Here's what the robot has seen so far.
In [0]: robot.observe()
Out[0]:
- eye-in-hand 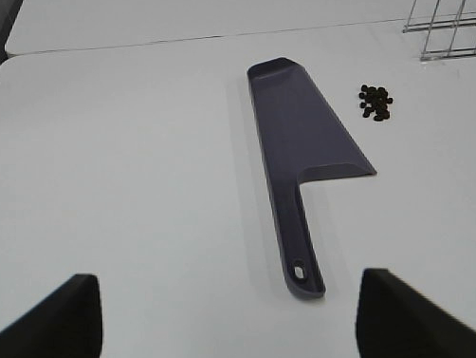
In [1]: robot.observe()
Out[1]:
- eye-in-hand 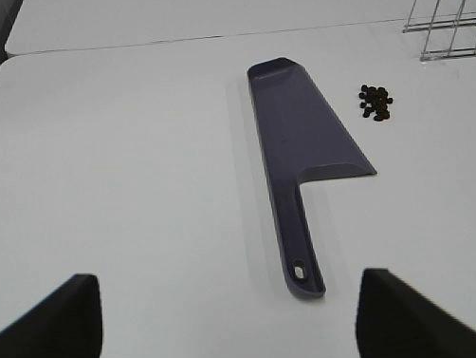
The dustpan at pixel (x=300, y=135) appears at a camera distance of 52 cm.
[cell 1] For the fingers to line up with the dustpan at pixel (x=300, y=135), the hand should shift 9 cm right.
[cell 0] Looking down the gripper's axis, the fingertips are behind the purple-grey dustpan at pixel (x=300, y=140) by 40 cm.
